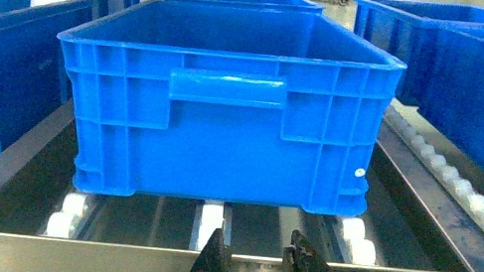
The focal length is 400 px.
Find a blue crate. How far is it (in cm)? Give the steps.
Pixel: (201, 106)
Opposite edges: (73, 90), (381, 118)
Span in pixels = √((381 - 73)² + (118 - 90)²) = 309 px
Real span ≈ 28.2 cm
Depth = focal length · real span / span in pixels = 400 · 28.2 / 309 = 36.5 cm
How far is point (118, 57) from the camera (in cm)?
34.2
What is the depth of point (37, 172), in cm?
43.3
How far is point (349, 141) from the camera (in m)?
0.367
